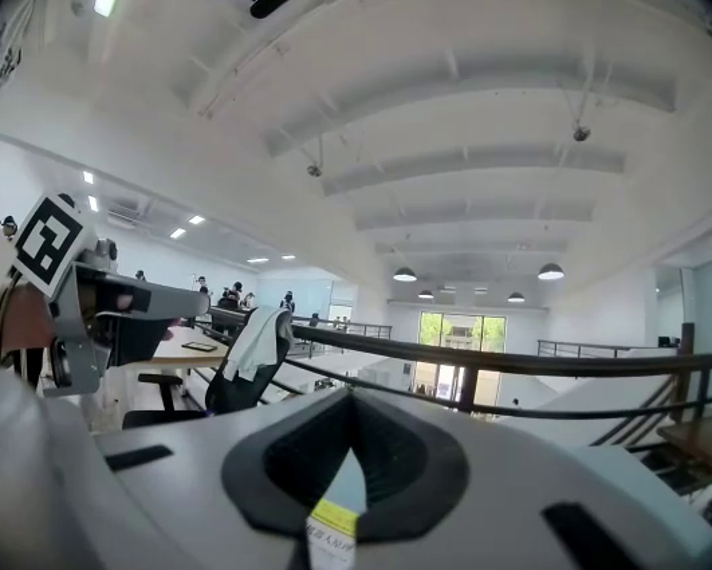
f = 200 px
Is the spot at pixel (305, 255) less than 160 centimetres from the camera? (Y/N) N
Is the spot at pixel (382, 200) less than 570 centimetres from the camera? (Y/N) Y
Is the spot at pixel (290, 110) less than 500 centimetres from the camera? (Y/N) Y
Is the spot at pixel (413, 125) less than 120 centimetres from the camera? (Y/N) N
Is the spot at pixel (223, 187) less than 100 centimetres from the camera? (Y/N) N
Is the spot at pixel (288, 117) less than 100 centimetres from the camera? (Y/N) N
